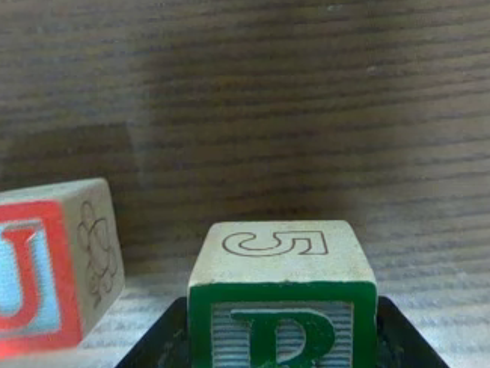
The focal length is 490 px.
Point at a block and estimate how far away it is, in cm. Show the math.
Position in the image: (281, 279)
Edge pixels: (189, 323), (374, 323)
Size in pixels = 374 − 189 = 185 px
Actual size ≈ 2.9 cm
Distance from the camera = focal length × actual size / size in pixels = 490 × 2.9 / 185 = 7.7 cm
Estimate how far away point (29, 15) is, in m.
0.119
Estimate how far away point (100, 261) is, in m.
0.109
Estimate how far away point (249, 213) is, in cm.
12.5
